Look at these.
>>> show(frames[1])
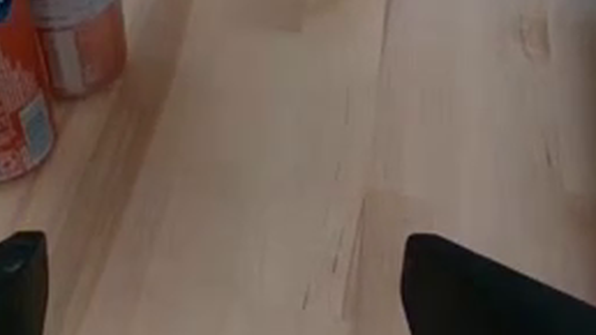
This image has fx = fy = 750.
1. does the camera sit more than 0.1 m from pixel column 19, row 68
yes
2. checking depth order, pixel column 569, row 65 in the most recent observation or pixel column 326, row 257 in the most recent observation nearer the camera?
pixel column 326, row 257 in the most recent observation
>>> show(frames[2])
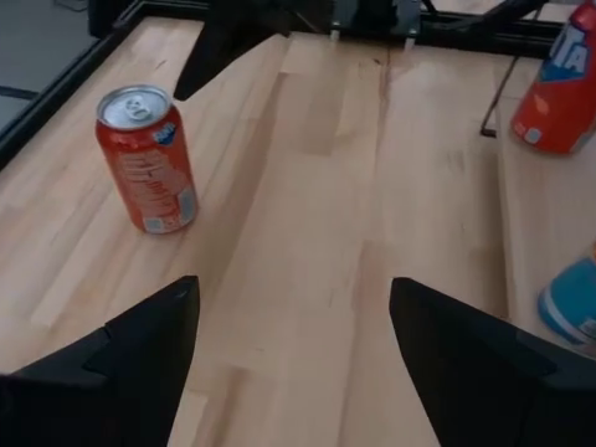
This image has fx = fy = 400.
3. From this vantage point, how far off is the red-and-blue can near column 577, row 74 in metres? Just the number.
0.331
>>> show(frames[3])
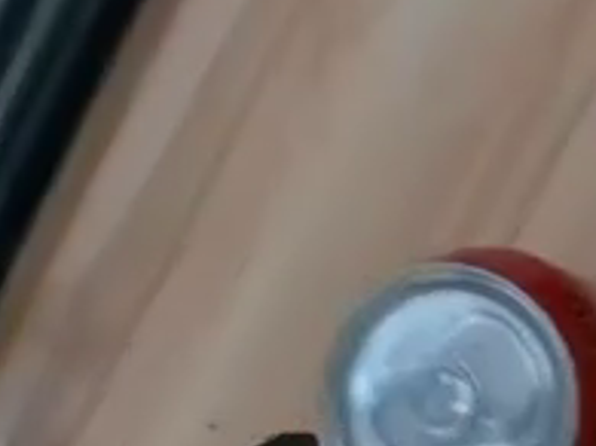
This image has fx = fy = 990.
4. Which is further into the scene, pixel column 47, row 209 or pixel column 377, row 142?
pixel column 47, row 209
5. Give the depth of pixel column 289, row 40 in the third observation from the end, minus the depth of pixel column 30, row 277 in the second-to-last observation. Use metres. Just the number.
0.116
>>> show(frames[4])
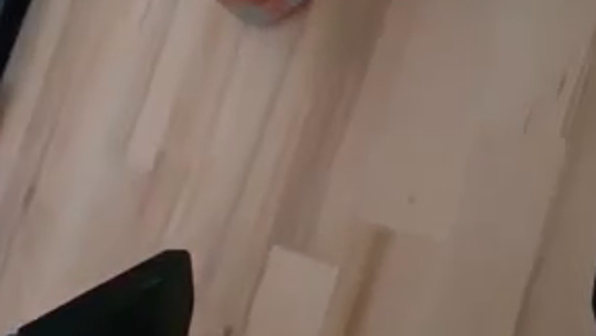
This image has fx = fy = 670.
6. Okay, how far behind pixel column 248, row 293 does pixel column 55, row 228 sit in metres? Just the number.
0.068
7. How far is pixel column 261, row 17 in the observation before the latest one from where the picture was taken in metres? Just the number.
0.374
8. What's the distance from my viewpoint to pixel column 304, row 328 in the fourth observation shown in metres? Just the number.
0.349
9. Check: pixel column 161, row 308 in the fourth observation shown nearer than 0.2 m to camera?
yes
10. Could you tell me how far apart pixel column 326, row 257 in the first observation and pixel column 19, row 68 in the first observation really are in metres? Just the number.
0.163
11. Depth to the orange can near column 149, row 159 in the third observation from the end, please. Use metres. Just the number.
0.288
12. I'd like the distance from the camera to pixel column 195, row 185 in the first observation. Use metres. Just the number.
0.371
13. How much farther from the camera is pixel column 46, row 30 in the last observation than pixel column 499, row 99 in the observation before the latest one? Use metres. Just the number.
0.160
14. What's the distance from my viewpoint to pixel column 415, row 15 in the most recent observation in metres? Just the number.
0.362
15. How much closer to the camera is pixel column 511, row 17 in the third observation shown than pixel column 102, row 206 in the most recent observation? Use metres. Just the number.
0.101
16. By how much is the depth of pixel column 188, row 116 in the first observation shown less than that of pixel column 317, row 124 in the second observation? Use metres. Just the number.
0.079
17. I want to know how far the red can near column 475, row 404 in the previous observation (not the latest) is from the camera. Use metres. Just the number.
0.181
